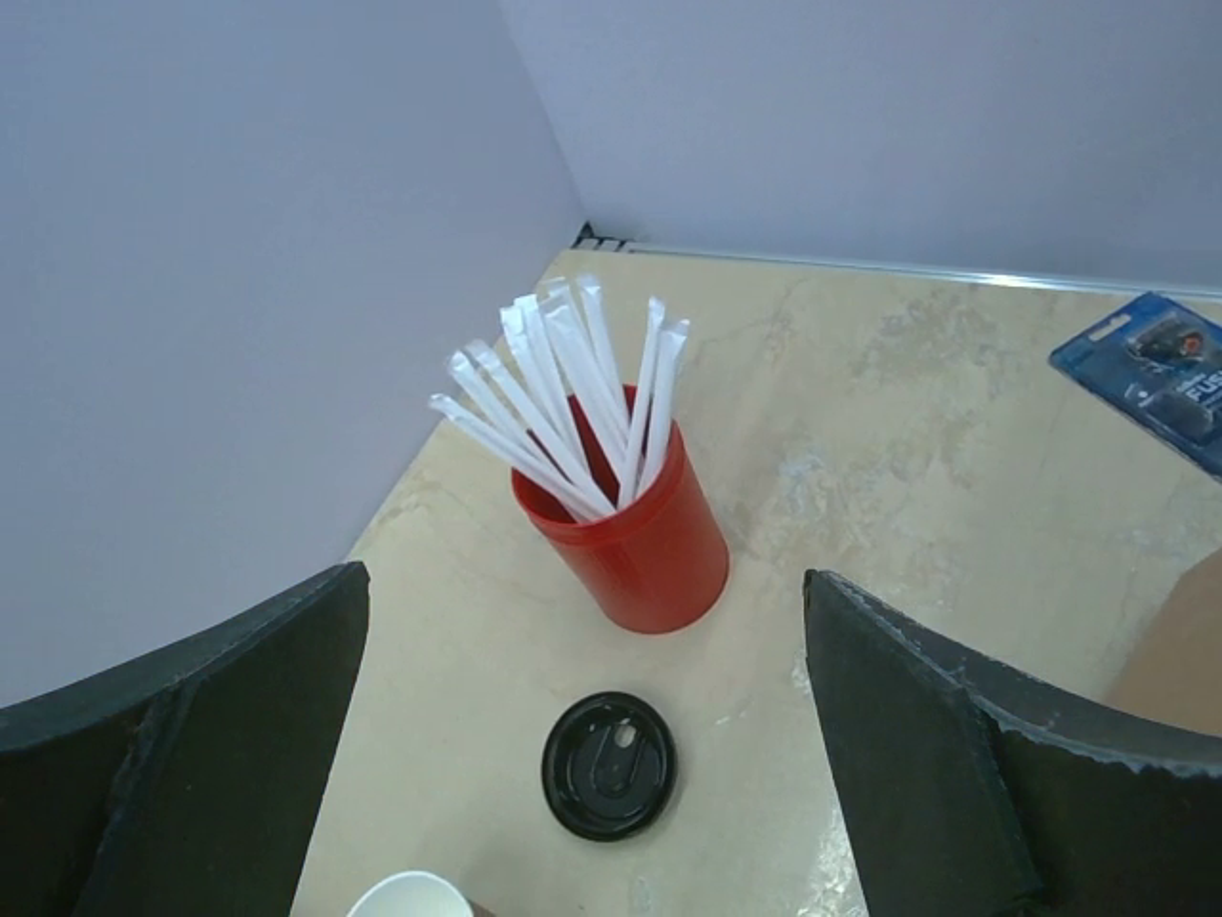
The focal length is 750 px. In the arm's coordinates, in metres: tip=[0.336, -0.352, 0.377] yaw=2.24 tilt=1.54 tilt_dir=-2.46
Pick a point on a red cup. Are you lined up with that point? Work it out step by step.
Red cup: pixel (652, 562)
Where the gripper would land if lowered straight down: (822, 897)
Error right in the image ≈ -0.060 m
Error up in the image ≈ 0.171 m
Image right, in the arm's axes = (cos(yaw), sin(yaw)) = (cos(2.24), sin(2.24)) = (-0.620, 0.784)
Image up, in the arm's axes = (-sin(yaw), cos(yaw)) = (-0.784, -0.620)
Move = error right × image right + error up × image up = -0.060 × (-0.620, 0.784) + 0.171 × (-0.784, -0.620) = (-0.097, -0.153) m
New position = tip + move = (0.336, -0.352) + (-0.097, -0.153) = (0.239, -0.505) m
Distance to move = √((-0.097)² + (-0.153)²) = 0.181 m
Lined up (within 0.02 m)? 0.181 ≥ 0.02, so no
